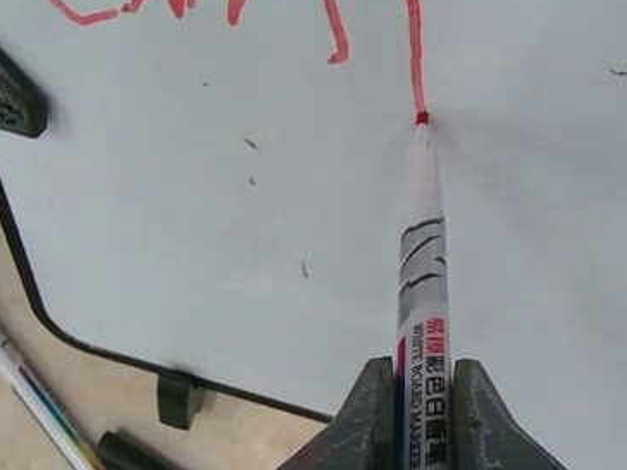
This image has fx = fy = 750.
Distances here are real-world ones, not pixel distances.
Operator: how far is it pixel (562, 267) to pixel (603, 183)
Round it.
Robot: 3 centimeters
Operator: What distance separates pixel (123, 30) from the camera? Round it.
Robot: 20 centimeters
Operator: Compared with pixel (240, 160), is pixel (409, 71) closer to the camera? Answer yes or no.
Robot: yes
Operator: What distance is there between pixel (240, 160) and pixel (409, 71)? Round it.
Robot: 6 centimeters
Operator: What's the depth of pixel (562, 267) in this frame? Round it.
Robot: 21 centimeters
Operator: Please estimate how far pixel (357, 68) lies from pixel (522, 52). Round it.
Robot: 4 centimeters
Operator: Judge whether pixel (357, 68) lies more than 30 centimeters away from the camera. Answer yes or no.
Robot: no
